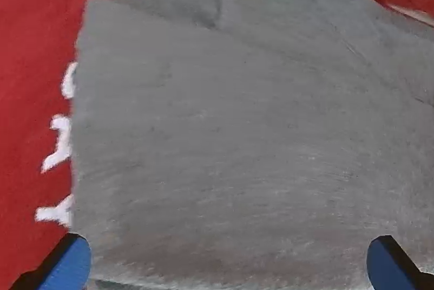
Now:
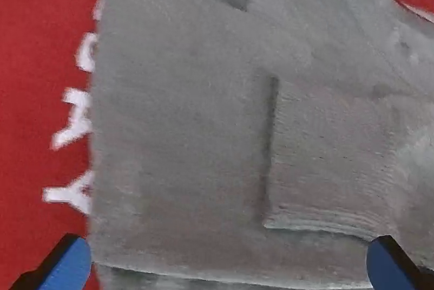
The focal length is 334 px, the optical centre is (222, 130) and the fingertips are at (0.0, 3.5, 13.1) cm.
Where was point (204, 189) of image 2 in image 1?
[179, 204]
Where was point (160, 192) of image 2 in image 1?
[137, 209]
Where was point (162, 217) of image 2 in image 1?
[140, 232]
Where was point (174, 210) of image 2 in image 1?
[151, 225]
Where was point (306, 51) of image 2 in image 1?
[280, 62]
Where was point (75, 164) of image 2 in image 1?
[62, 185]
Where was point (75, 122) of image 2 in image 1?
[61, 146]
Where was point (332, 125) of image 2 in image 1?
[312, 132]
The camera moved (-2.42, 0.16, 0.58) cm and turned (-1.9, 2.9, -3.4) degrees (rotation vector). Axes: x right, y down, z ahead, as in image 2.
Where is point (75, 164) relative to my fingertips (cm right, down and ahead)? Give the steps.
In image 1: (62, 185)
Lens distortion: too large to triangulate
Depth ≈ 16.2 cm
Right of the camera ≈ -7.7 cm
Down from the camera ≈ 1.8 cm
From the fingertips = (right, down, depth) − fingertips = (-7.7, 1.8, 16.2) − (0.0, 3.5, 13.1) = (-7.7, -1.7, 3.1) cm
Would the fingertips close on that exact spot? no
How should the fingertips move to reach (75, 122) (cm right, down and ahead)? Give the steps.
In image 1: (61, 146)
Lens distortion: too large to triangulate
Depth ≈ 16.8 cm
Right of the camera ≈ -8.0 cm
Down from the camera ≈ -0.4 cm
From the fingertips = (right, down, depth) − fingertips = (-8.0, -0.4, 16.8) − (0.0, 3.5, 13.1) = (-8.0, -3.9, 3.7) cm
Would the fingertips close on that exact spot? no
